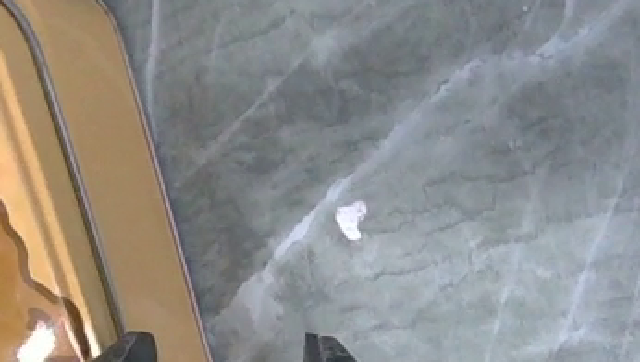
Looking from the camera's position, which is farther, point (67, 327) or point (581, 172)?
point (581, 172)

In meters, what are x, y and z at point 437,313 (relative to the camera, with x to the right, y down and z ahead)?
(0.029, 0.033, 0.202)

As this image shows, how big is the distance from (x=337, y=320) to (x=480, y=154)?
5.4cm

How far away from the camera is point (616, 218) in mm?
196

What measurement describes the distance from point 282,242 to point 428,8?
66 mm

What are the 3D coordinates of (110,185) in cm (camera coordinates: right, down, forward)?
(-4.3, 0.1, 16.1)

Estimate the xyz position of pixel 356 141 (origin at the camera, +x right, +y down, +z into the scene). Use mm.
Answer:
(8, -9, 198)

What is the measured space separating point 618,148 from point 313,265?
0.077 m

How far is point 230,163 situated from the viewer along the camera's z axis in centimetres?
20.1

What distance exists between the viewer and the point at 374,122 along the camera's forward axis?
19.7cm

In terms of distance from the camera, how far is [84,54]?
0.540ft

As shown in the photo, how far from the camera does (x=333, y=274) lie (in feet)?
0.666

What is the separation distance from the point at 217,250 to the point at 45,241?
0.233ft

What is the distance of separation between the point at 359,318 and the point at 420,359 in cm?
1.9

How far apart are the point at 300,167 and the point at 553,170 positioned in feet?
0.198

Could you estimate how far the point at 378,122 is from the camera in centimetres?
19.7

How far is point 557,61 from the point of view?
0.192 m

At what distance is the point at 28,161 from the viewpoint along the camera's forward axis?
0.444 ft

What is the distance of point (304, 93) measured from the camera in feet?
0.647

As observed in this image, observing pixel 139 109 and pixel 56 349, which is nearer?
pixel 56 349
